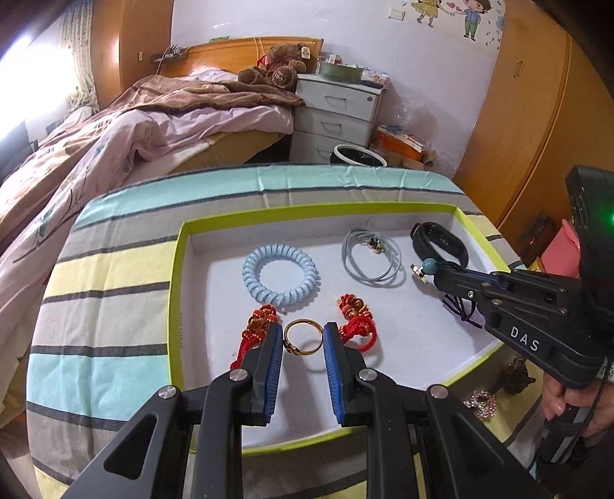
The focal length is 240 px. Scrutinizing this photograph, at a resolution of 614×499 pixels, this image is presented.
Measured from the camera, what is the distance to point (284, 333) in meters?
0.138

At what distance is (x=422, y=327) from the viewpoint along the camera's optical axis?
0.157 metres

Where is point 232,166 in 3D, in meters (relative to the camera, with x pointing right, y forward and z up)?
(-0.089, 0.263, 0.127)

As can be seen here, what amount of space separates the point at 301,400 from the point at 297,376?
15 mm

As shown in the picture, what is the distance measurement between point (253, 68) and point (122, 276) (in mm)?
1263

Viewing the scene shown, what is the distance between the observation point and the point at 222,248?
7.09 inches

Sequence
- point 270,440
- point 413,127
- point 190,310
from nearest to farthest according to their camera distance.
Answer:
point 270,440
point 190,310
point 413,127

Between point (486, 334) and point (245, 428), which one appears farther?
point (486, 334)

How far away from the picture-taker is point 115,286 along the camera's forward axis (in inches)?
5.79

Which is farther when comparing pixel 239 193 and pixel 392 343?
pixel 239 193

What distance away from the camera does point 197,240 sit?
0.551 feet

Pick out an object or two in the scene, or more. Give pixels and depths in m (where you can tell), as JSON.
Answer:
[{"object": "bed", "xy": [134, 126], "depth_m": 0.370}, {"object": "rhinestone ornament", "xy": [479, 402], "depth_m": 0.114}, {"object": "wooden wardrobe", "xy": [537, 96]}, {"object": "teal bead", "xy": [429, 265], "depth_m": 0.163}, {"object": "black fitness band", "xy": [441, 240]}, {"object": "bin", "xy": [357, 155], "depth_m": 1.028}]

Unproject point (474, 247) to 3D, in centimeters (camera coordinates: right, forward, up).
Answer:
(18.6, 20.9, 2.4)

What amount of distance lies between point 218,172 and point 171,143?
483 millimetres

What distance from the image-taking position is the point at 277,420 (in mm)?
110

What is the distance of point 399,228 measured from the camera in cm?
22.2

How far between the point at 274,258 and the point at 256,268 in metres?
0.018

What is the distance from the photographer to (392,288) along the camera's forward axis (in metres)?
0.178
